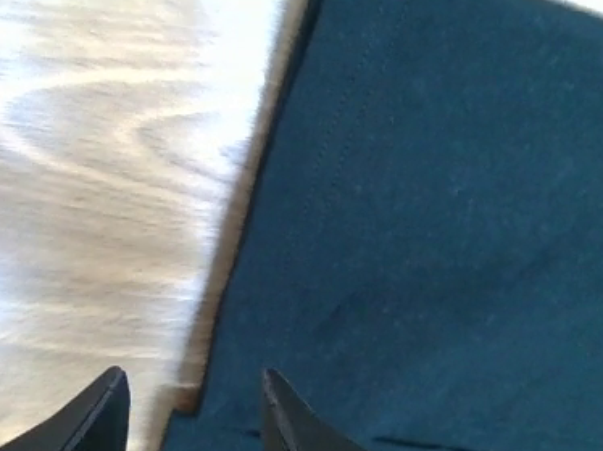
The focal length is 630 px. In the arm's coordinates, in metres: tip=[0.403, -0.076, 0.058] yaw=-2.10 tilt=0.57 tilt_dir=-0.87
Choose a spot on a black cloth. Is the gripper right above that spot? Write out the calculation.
Black cloth: pixel (482, 261)
Going straight down, the gripper lands at: (166, 319)
Error right in the image ≈ 0.100 m
Error up in the image ≈ 0.012 m
Image right, in the arm's axes = (cos(yaw), sin(yaw)) = (cos(-2.10), sin(-2.10)) = (-0.505, -0.863)
Image up, in the arm's axes = (-sin(yaw), cos(yaw)) = (0.863, -0.505)
Move = error right × image right + error up × image up = 0.100 × (-0.505, -0.863) + 0.012 × (0.863, -0.505) = (-0.040, -0.092) m
New position = tip + move = (0.403, -0.076) + (-0.040, -0.092) = (0.363, -0.168) m
Distance to move = √((-0.040)² + (-0.092)²) = 0.100 m
Lined up (within 0.02 m)? 0.100 ≥ 0.02, so no
